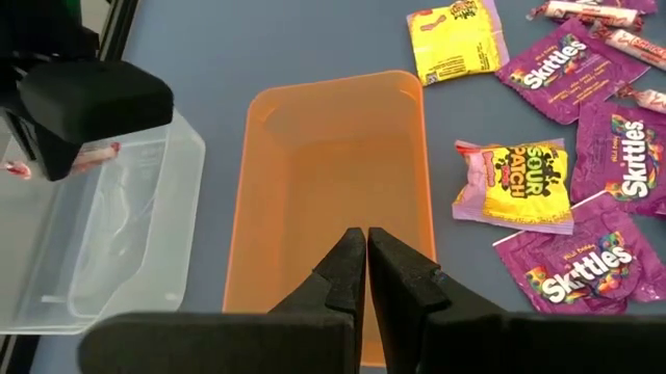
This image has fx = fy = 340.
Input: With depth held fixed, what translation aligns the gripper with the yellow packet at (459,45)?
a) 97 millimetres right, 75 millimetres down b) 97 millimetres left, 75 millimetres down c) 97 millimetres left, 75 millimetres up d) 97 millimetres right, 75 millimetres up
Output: d)
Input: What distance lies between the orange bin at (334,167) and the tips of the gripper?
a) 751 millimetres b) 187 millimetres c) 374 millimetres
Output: b)
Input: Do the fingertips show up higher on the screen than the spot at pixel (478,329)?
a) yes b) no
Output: a)
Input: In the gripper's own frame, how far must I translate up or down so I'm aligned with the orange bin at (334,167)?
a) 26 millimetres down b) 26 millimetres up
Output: a)
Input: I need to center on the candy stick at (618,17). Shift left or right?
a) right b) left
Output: a)
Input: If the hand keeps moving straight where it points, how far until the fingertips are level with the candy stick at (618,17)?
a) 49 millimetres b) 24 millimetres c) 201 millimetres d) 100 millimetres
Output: c)
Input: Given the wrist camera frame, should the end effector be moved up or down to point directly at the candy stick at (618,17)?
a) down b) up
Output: b)
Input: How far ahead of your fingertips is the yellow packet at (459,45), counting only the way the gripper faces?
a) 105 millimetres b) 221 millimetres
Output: b)
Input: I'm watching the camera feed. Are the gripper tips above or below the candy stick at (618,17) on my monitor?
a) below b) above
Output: a)
